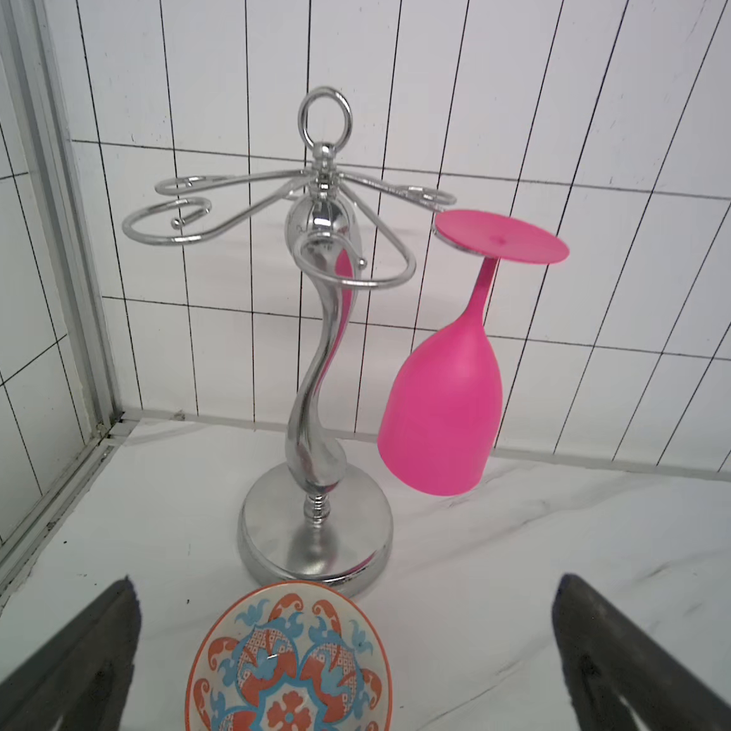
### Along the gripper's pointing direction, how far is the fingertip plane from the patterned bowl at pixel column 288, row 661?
113 millimeters from the fingertips.

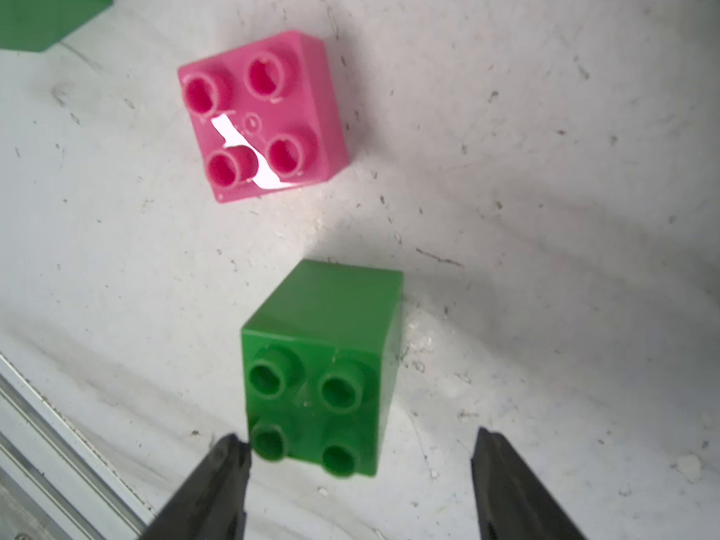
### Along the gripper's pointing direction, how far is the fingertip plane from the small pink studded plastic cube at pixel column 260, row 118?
29 millimeters from the fingertips.

